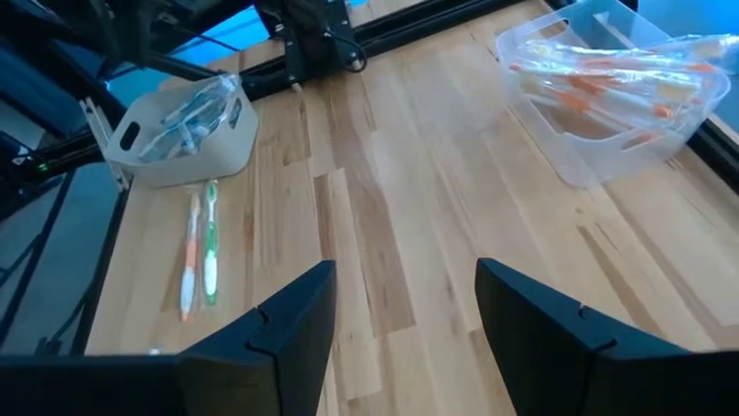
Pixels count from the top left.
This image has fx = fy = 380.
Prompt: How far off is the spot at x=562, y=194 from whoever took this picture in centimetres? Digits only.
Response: 39.2

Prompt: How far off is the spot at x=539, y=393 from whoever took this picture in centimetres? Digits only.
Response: 7.3

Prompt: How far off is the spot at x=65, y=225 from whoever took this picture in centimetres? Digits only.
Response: 200.1

